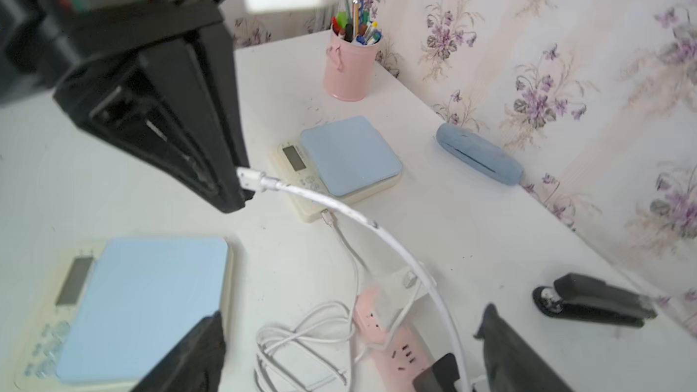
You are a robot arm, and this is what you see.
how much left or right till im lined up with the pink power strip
It's 57 mm to the right.
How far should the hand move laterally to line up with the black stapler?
278 mm to the right or so.
